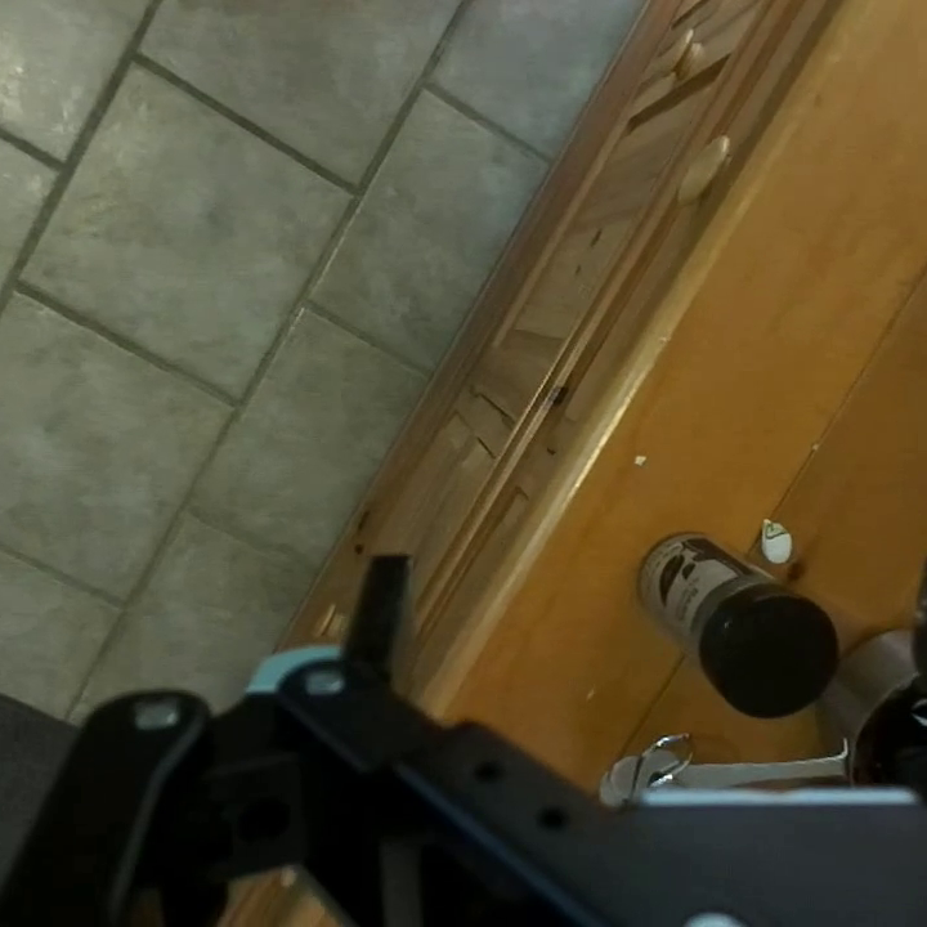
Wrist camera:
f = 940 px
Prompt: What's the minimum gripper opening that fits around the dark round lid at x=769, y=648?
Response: 4.4 cm.

